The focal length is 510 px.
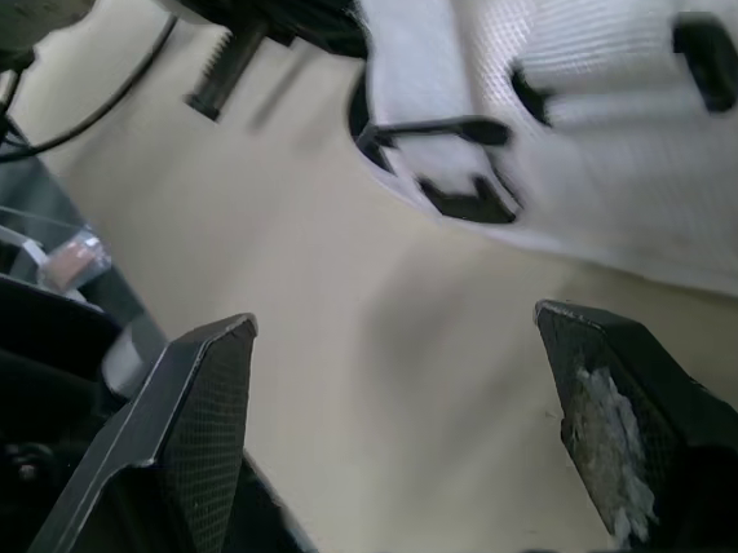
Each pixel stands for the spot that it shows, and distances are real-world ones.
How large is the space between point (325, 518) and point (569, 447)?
0.08 m

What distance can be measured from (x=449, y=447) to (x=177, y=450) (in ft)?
0.28

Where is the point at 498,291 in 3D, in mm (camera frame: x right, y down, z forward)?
(35, 4, 137)

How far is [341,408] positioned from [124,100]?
249 millimetres

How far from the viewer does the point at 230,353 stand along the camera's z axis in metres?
0.09

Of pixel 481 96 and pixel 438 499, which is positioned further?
pixel 438 499

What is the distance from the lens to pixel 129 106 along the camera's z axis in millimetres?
293

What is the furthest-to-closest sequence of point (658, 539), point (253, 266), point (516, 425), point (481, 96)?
1. point (253, 266)
2. point (516, 425)
3. point (481, 96)
4. point (658, 539)

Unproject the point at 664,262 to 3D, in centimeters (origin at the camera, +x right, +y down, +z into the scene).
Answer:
(6.3, -0.3, 10.7)

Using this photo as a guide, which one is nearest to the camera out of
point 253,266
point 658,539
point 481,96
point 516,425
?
point 658,539

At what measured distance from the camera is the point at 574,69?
7.5 cm

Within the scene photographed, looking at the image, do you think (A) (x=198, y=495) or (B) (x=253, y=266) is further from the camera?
(B) (x=253, y=266)

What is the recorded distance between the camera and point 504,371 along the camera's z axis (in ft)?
0.42

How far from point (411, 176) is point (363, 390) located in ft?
0.21

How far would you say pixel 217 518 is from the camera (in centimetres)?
7.2

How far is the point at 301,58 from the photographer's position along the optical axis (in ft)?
0.73

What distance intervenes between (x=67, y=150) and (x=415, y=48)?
0.30 metres

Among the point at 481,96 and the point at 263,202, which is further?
the point at 263,202

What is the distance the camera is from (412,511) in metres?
0.13

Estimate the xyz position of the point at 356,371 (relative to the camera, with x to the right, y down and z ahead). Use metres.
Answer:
(-0.004, 0.029, 0.153)

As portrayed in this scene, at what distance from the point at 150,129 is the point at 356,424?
8.26 inches

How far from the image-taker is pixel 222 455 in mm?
77

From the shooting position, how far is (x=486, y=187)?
0.11m
